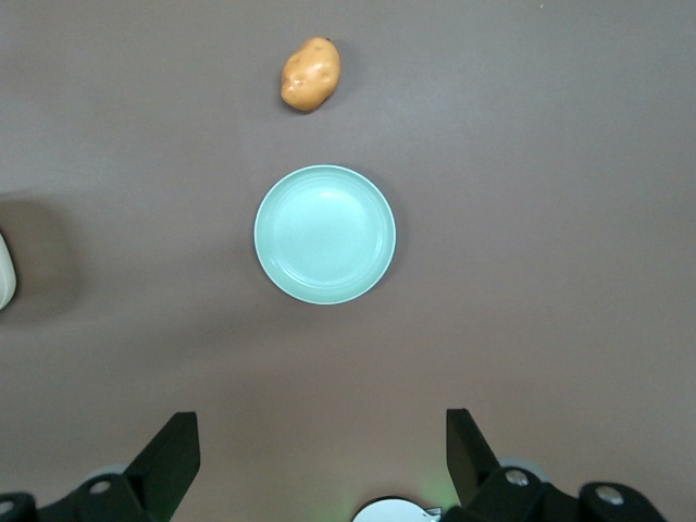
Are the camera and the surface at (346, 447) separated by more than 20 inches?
Yes.
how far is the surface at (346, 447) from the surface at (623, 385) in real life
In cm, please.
About 46.0 centimetres.
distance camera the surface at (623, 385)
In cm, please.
About 67.1 centimetres.
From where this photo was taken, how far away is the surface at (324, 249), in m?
About 0.603 metres.
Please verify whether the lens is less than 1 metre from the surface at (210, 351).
Yes.
